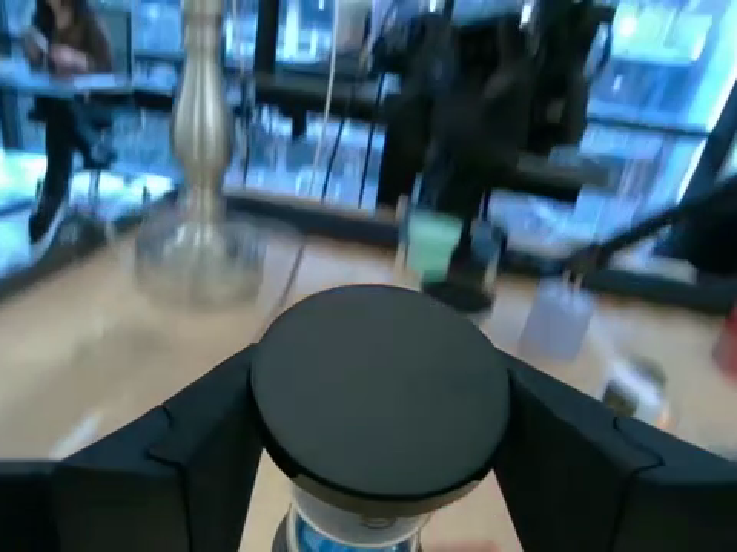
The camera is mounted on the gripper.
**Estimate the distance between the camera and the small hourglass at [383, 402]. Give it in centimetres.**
8

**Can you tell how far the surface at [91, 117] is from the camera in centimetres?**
247

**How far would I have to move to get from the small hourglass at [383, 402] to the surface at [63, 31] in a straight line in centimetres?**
325

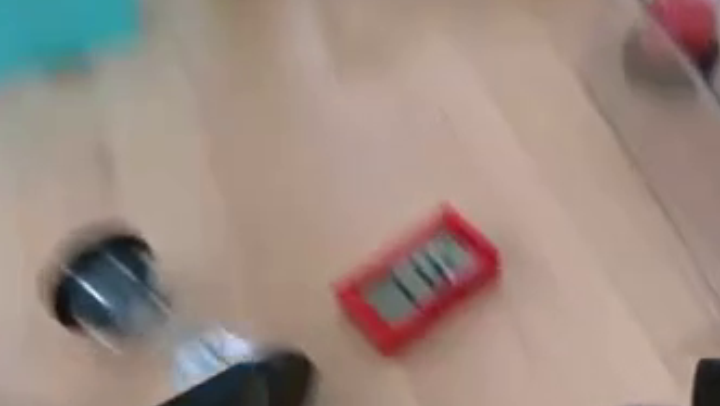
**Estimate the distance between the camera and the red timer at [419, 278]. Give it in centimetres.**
28

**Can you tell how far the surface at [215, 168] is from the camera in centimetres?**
36

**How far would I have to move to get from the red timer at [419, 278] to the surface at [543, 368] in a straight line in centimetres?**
6

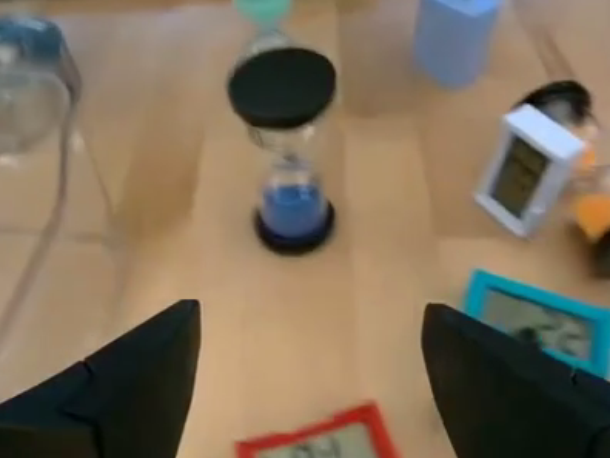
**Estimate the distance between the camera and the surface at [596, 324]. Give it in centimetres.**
23

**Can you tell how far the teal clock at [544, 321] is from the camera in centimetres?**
23

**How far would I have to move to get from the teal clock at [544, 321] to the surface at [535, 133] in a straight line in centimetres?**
9

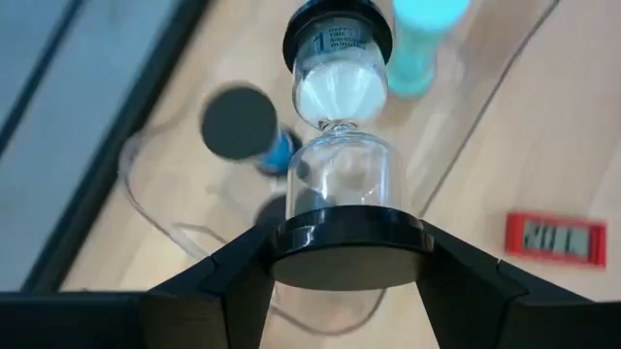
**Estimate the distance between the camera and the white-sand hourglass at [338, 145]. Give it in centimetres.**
9

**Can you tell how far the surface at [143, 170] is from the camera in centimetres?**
30

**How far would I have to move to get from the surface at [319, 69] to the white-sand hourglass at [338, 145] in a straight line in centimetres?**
4

